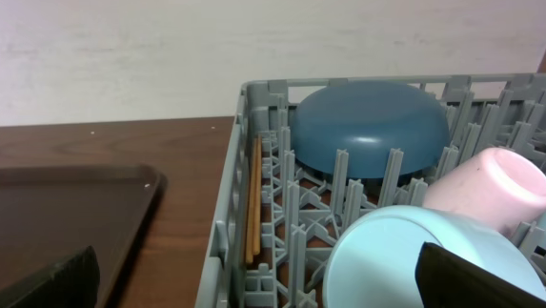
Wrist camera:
camera range to the dark-blue plate located at (367, 131) - 33.6 cm
Distance (the brown serving tray located at (43, 216), the dark-blue plate located at (367, 131)) - 39.1 cm
the brown serving tray located at (43, 216) range from camera - 35.6 cm
